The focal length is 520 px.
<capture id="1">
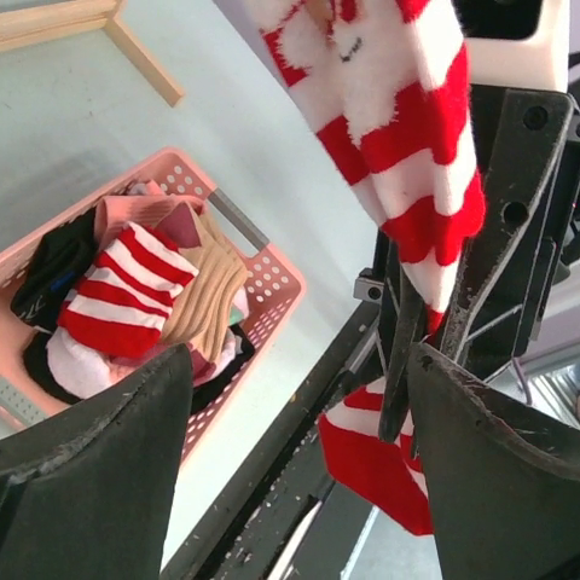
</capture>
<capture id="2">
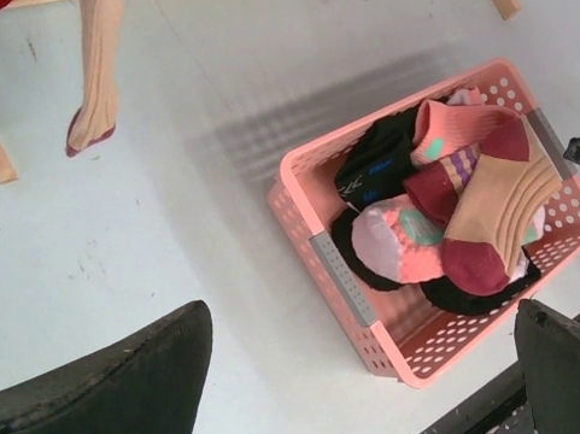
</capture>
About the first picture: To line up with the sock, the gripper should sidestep left.
